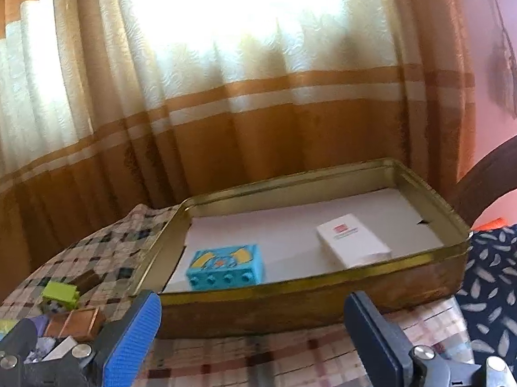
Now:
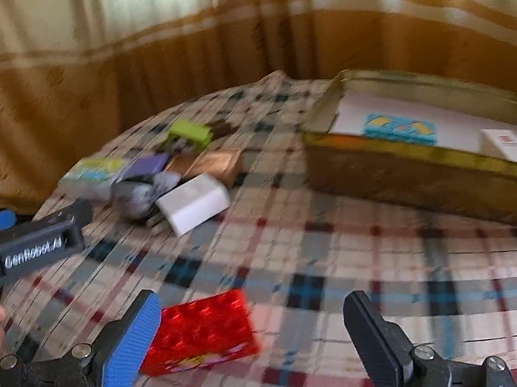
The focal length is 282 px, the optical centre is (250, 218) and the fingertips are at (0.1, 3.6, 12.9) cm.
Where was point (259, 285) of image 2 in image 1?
out of view
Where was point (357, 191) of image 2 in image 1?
[189, 334]
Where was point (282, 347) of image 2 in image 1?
out of view
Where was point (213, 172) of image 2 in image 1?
[76, 334]
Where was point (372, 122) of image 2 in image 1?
[195, 263]
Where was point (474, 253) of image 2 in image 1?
[303, 368]
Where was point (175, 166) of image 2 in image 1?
[52, 328]
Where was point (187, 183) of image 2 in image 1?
[59, 346]
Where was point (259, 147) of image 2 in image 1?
[119, 296]
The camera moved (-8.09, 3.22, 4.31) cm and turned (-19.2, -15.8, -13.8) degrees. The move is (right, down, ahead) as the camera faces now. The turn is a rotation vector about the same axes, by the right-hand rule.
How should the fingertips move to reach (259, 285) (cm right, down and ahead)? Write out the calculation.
Match in image 1: out of view, so can't triangulate
Depth by eye ≈ 16.5 cm
Right of the camera = (x - centre x) * depth / focal length = (259 - 250) * 16.5 / 282 = 0.5 cm
Down from the camera = (y - centre y) * depth / focal length = (285 - 218) * 16.5 / 282 = 3.9 cm
From the fingertips = (right, down, depth) - fingertips = (0.5, 3.9, 16.5) - (0.1, 3.6, 12.9) = (0.4, 0.3, 3.6) cm
Would closing now pinch that exact spot? no
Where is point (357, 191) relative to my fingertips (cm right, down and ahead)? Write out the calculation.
Match in image 1: (189, 334)
Lens distortion: too large to triangulate
Depth by eye ≈ 20.2 cm
Right of the camera ≈ 8.1 cm
Down from the camera ≈ -2.1 cm
From the fingertips = (right, down, depth) - fingertips = (8.1, -2.1, 20.2) - (0.1, 3.6, 12.9) = (8.0, -5.7, 7.3) cm
Would closing now pinch that exact spot? no
